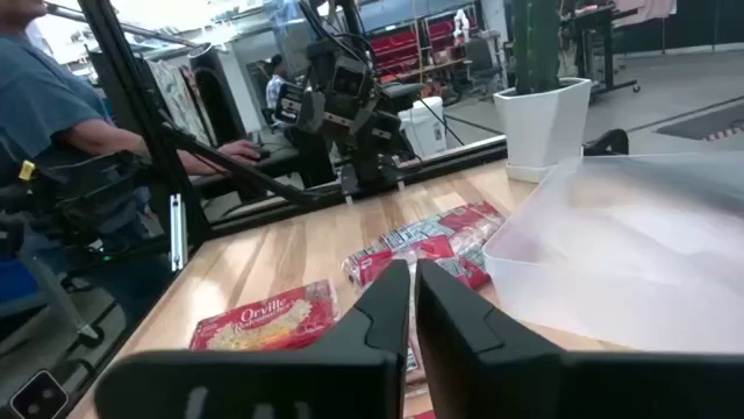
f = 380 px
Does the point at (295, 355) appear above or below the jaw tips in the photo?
The point at (295, 355) appears below the jaw tips in the photo.
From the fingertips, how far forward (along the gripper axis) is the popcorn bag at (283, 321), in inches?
9.3in or so.
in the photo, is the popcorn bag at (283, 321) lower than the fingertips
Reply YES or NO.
YES.
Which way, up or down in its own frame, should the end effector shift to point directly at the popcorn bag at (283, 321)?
You'd move down.
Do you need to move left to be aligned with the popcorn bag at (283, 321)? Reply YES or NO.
YES.
